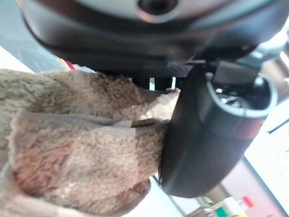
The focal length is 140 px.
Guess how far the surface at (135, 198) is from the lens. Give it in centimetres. 8.5 centimetres
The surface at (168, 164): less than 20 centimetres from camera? Yes
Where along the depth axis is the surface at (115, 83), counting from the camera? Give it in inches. 3.1 inches
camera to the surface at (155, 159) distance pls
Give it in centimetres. 8.1 centimetres
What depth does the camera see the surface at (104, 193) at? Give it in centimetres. 7.5 centimetres
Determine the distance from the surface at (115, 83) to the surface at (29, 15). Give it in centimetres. 4.1 centimetres
